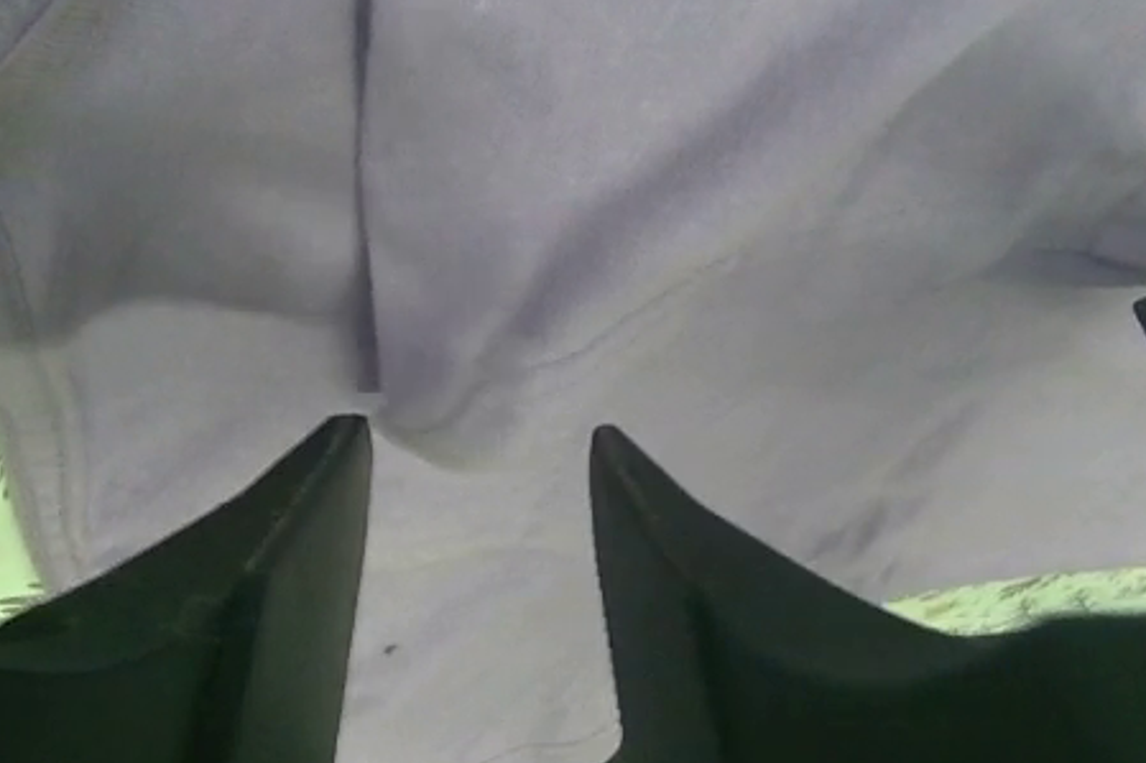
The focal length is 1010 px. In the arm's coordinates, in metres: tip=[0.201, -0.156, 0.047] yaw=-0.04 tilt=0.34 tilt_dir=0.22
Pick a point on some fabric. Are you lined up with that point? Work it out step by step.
Fabric: at (736, 80)
Spot straight below the gripper: (409, 290)
Gap right in the picture ≈ 0.055 m
Gap up in the picture ≈ 0.031 m
Picture right, in the arm's axes = (cos(yaw), sin(yaw)) = (cos(-0.04), sin(-0.04)) = (0.999, -0.040)
Picture up, in the arm's axes = (-sin(yaw), cos(yaw)) = (0.040, 0.999)
Move = gap right × picture right + gap up × picture up = 0.055 × (0.999, -0.040) + 0.031 × (0.040, 0.999) = (0.056, 0.029) m
Goal = tip + move = (0.201, -0.156) + (0.056, 0.029) = (0.257, -0.127) m
Distance to move = √(0.056² + 0.029²) = 0.063 m
Lined up (within 0.02 m)? 0.063 ≥ 0.02, so no
